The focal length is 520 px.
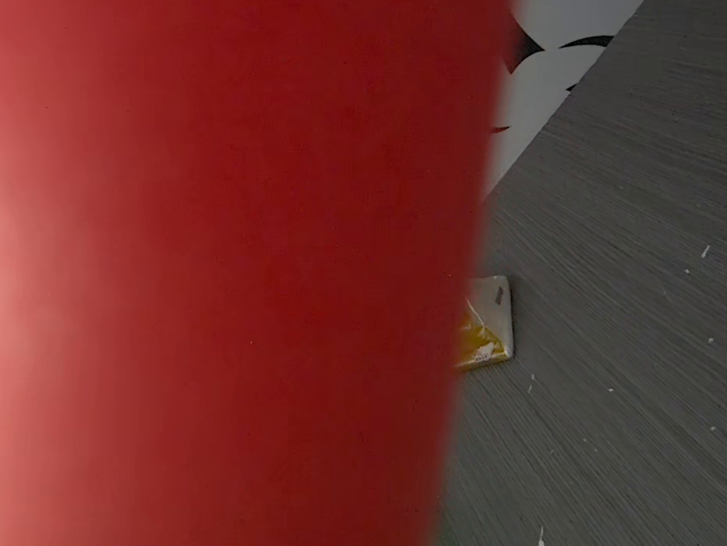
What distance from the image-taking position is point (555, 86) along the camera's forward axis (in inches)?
29.43

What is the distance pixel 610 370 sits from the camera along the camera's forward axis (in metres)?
0.526

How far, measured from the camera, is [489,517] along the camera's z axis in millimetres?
88

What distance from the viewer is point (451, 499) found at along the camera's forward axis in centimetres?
10.0

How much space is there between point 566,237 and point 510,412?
17.1 cm

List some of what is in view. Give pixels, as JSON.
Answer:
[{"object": "blurred paper", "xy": [209, 218]}]

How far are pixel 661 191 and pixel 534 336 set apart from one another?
159mm

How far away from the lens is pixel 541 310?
0.600 meters

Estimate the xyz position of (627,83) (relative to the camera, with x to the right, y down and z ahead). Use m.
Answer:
(0.254, -0.185, 0.633)

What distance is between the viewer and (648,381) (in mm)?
500

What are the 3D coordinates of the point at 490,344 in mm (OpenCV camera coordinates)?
(114, 62, 603)

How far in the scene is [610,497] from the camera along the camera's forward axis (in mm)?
487

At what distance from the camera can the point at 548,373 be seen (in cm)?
56.8
